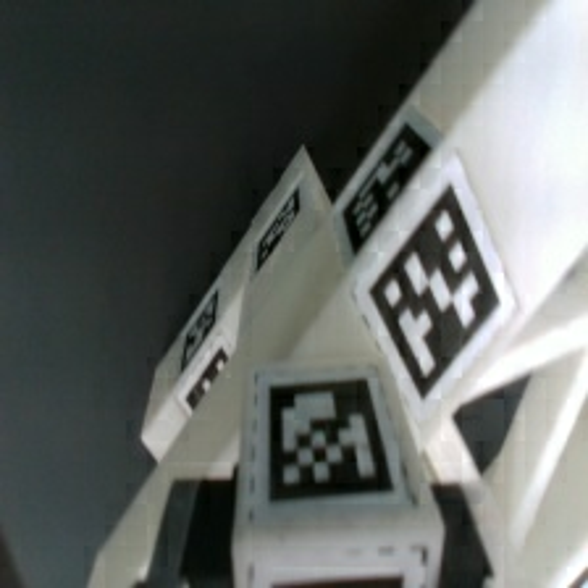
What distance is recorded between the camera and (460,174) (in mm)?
80

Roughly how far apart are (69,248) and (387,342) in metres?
0.157

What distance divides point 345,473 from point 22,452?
20.4 centimetres

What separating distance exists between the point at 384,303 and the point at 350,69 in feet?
0.341

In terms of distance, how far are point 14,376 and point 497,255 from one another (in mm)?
210

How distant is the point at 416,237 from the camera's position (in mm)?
82

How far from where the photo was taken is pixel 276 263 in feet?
0.422

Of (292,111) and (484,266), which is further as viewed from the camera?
(292,111)

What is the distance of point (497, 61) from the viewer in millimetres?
78

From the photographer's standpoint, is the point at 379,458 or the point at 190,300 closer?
the point at 379,458

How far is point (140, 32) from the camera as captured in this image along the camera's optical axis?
0.554 feet

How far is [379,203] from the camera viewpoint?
89 mm

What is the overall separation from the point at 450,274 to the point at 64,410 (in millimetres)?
189

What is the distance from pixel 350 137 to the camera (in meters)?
0.180

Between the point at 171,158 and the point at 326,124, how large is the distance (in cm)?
6.7

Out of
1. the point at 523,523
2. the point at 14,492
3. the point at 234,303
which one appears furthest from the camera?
the point at 14,492

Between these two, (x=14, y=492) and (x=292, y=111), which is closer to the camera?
(x=292, y=111)

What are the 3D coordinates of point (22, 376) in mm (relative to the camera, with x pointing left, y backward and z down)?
(131, -197, 23)

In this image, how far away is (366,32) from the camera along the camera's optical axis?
0.562 ft

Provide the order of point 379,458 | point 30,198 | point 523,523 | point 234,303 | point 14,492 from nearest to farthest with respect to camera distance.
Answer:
point 379,458 < point 523,523 < point 234,303 < point 30,198 < point 14,492

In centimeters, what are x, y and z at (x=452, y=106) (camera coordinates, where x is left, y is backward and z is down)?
(-3.1, -8.3, -2.1)

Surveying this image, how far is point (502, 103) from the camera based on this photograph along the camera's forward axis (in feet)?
0.253

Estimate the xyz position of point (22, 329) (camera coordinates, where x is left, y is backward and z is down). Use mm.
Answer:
(128, -193, 10)
